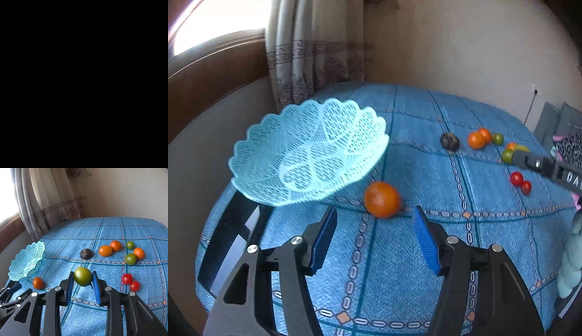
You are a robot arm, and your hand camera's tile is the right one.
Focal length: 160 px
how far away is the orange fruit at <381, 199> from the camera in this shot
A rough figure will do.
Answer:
15 cm
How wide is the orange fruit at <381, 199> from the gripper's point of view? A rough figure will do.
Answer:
4 cm
